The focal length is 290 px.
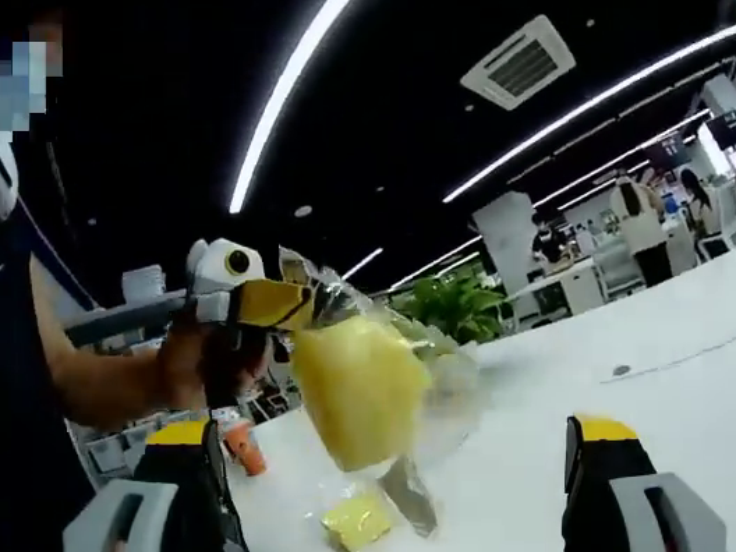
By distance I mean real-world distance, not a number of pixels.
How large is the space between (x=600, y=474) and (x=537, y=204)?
20.401 ft

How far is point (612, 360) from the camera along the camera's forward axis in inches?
16.19

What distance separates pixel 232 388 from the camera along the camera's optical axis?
22.8 centimetres

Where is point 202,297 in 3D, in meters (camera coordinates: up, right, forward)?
(-0.014, -0.122, 0.192)

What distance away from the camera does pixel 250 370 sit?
216mm

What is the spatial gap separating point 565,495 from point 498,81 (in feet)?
8.58

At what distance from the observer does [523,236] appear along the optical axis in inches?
192.12

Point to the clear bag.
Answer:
(425, 382)

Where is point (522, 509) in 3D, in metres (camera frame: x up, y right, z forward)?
(-0.252, 0.161, 0.208)

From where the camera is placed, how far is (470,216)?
550.6 cm

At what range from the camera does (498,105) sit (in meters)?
2.21

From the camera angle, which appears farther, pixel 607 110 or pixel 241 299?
pixel 607 110

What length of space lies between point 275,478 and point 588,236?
17.542 ft

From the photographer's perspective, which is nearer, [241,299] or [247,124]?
[241,299]

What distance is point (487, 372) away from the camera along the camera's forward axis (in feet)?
2.59

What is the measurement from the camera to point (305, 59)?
1.34 metres

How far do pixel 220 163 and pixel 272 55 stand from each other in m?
1.16

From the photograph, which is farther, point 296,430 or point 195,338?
point 296,430
